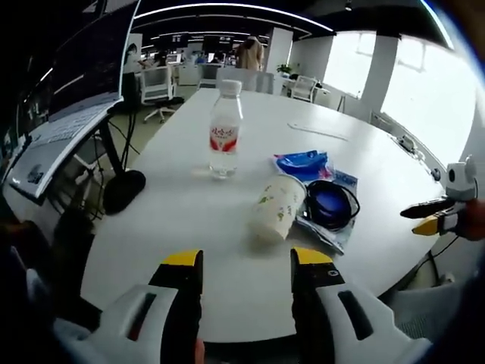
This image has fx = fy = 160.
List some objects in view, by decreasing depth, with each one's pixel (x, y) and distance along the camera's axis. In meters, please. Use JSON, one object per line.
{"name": "green potted plant", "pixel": [284, 70], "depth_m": 2.945}
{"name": "white office chair", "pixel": [323, 96], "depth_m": 2.858}
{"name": "white office chair", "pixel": [303, 89], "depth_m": 2.833}
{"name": "computer monitor", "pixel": [176, 58], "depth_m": 2.244}
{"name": "white office chair", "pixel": [208, 72], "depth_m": 2.167}
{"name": "white office chair", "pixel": [158, 86], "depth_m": 1.779}
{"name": "white office chair", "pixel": [255, 81], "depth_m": 1.009}
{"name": "blue plastic packet", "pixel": [311, 165], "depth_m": 0.320}
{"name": "coiled black cable", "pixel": [336, 220], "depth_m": 0.235}
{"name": "clear plastic water bottle", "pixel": [226, 114], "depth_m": 0.216}
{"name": "white paper cup", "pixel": [273, 216], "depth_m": 0.185}

